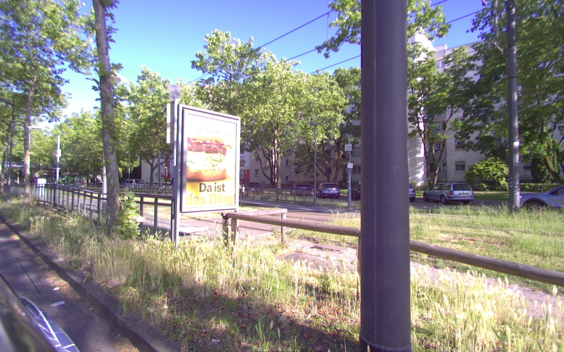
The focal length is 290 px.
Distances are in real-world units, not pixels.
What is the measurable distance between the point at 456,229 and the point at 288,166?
45.7m

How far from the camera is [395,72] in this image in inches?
75.1

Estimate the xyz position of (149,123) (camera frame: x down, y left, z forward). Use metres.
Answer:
(-5.75, 14.59, 33.38)

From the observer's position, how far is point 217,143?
231 inches

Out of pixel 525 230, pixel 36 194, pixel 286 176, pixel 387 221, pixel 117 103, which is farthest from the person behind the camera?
pixel 286 176

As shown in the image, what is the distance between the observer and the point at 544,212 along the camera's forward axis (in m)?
10.4

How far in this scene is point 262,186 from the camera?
63.5 ft

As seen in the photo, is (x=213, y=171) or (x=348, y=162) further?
(x=348, y=162)

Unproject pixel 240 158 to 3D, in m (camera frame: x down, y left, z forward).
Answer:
(-0.36, 0.81, 6.37)

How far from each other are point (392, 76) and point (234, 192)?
4.65 meters

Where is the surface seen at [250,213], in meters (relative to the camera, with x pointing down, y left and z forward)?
(0.67, 0.48, 5.14)

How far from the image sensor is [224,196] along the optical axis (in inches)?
235

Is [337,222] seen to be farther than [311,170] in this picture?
No

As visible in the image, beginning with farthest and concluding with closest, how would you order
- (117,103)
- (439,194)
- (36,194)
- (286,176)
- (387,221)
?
(286,176) → (439,194) → (36,194) → (387,221) → (117,103)

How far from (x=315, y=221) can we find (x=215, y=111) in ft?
19.2

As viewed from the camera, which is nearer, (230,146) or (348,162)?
(230,146)

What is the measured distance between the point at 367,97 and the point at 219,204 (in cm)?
437

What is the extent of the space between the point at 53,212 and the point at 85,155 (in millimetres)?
52528

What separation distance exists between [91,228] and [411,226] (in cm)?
892

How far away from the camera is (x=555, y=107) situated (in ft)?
62.9

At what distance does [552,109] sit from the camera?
19.3 m

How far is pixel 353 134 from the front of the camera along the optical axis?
129 feet

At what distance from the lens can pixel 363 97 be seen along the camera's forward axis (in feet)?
6.87
